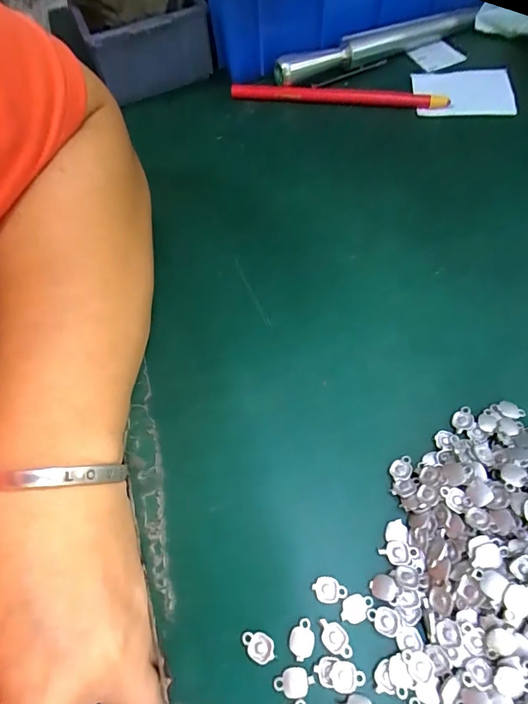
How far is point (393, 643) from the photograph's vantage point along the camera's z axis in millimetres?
168

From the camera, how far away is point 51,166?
193 millimetres

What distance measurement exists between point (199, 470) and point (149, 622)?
66mm

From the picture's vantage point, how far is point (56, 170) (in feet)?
0.641

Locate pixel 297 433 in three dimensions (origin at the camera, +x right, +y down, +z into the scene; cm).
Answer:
(1.7, 4.2, 21.2)

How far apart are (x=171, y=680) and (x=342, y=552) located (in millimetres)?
86

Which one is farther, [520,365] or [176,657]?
[520,365]

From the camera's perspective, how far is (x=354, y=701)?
0.159 metres

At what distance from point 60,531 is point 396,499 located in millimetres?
144

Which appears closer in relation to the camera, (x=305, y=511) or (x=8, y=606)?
(x=8, y=606)

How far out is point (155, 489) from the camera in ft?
0.665

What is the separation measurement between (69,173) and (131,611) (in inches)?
7.70

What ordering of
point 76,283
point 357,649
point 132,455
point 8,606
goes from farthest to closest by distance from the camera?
point 132,455 → point 76,283 → point 357,649 → point 8,606

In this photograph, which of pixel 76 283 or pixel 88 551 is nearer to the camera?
pixel 88 551

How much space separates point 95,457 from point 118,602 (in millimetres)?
57

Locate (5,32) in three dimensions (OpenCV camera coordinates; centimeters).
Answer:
(-11.0, -13.5, 17.6)

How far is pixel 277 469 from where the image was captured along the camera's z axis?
0.205 meters

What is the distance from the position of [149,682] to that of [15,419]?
0.119 m

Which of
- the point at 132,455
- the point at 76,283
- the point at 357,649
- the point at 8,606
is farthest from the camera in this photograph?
the point at 132,455

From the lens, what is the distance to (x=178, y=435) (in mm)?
214

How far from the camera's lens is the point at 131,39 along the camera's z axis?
1.018 ft

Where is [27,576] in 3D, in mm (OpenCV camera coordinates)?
(-86, 81, 150)

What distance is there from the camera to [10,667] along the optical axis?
0.144m
